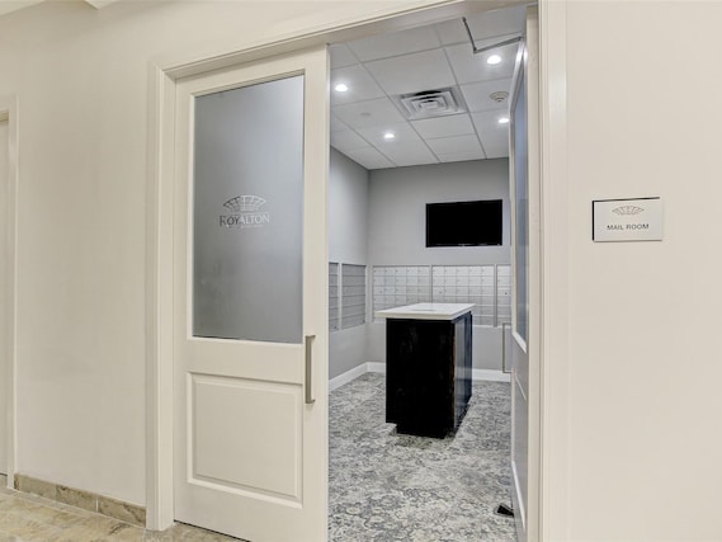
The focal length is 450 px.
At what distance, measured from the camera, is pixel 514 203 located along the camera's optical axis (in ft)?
7.94

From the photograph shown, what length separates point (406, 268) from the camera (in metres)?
6.26

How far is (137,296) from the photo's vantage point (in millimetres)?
2185

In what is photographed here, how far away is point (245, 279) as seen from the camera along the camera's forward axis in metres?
2.08

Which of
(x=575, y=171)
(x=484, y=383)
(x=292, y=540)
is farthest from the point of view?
(x=484, y=383)

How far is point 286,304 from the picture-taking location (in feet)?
6.53

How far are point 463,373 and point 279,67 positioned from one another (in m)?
3.03

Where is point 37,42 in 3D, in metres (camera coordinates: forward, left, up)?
(2.49, 1.82, 1.28)

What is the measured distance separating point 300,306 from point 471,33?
2.01 metres

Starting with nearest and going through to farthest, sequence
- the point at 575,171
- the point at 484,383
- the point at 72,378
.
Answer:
the point at 575,171, the point at 72,378, the point at 484,383

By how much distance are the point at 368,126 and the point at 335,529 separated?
3.58m

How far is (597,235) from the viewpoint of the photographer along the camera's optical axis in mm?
1472

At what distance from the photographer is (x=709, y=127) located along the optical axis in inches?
54.2

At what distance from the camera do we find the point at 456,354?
3584 millimetres

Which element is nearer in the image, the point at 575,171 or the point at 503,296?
the point at 575,171

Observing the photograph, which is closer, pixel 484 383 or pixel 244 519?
pixel 244 519

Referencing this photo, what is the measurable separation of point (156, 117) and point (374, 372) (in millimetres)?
4839

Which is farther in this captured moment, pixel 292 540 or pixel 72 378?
pixel 72 378

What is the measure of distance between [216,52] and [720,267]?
6.88 feet

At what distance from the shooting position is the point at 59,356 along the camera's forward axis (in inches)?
94.0

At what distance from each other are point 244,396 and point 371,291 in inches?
175

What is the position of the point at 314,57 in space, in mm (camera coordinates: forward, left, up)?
(1932, 204, 921)

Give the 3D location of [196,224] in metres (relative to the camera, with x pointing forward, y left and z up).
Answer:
(2.18, 0.81, 0.23)
